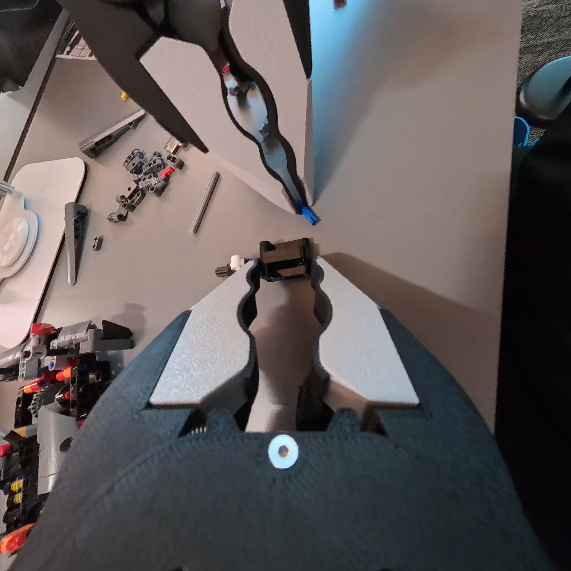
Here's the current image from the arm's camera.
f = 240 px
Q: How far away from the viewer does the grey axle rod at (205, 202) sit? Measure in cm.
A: 19.6
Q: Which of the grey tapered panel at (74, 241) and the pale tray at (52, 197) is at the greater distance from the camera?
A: pale tray
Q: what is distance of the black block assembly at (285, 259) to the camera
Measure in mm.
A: 146
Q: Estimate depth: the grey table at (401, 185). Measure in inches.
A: 5.7
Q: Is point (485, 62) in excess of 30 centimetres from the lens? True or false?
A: false
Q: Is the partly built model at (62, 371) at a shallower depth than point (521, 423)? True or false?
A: false
